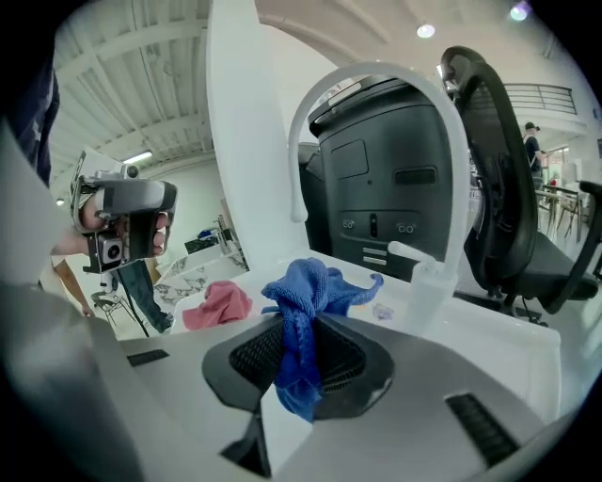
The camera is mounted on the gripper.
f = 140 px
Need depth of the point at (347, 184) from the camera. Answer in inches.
20.4 in

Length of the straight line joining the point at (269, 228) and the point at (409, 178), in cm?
48.0 cm

